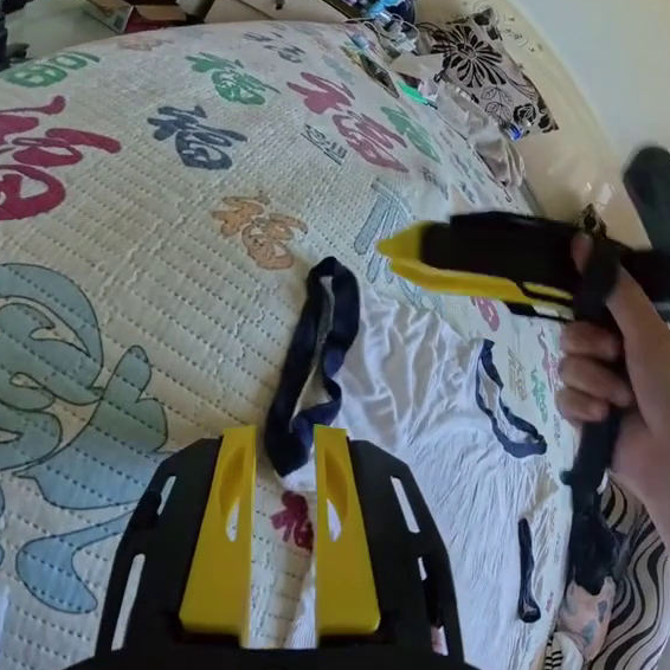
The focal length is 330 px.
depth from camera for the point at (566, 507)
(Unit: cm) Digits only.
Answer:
58.3
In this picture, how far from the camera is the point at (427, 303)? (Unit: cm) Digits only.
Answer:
33.7
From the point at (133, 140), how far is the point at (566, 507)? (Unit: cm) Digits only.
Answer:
91.2
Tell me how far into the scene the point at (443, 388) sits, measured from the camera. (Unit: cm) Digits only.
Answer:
28.6
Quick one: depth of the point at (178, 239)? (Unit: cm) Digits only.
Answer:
17.5
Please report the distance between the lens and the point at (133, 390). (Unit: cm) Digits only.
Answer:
13.2
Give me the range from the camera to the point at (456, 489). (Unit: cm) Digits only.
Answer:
26.6
